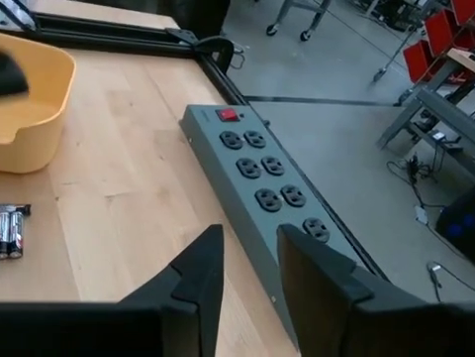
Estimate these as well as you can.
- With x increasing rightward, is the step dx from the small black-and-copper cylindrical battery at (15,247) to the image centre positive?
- Yes.
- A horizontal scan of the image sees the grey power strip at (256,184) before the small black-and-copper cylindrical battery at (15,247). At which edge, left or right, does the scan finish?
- Left.
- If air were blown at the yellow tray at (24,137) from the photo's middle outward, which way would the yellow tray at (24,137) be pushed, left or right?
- Left.
